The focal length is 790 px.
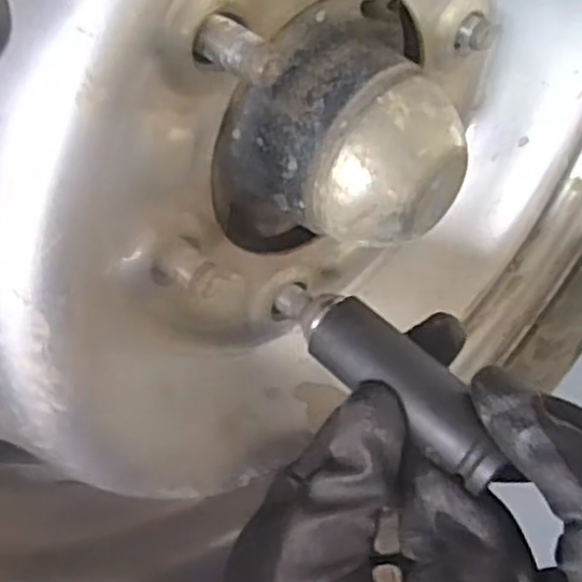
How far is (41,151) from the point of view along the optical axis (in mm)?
157

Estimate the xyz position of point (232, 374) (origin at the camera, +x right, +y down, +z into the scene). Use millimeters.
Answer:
(-21, 31, 295)

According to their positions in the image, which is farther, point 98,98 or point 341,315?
point 341,315

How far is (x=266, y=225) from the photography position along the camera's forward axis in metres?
0.284

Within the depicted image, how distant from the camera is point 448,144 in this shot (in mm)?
234

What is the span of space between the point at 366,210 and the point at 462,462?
0.301ft

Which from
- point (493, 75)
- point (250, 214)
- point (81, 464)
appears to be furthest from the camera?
point (493, 75)

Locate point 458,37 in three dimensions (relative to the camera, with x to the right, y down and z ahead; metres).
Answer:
(0.062, -0.093, 0.281)

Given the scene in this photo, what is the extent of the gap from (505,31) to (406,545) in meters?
0.197

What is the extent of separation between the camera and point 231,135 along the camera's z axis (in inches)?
9.70

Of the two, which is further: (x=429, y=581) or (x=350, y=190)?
(x=429, y=581)

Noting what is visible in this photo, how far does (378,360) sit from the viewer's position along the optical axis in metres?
0.280

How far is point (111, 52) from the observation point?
0.485 ft

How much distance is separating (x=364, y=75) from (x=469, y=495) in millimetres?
142

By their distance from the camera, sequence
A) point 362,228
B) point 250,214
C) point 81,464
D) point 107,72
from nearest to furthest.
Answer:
point 107,72 < point 81,464 < point 362,228 < point 250,214

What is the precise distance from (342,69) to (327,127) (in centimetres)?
1.9

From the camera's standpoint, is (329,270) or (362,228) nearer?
(362,228)

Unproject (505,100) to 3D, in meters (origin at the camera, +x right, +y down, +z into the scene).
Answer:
(0.089, -0.079, 0.321)

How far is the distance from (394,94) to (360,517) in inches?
5.46

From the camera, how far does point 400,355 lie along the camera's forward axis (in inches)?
11.06

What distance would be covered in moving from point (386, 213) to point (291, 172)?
0.032m

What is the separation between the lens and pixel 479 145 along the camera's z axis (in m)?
0.330

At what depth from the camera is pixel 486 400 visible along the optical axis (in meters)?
0.259
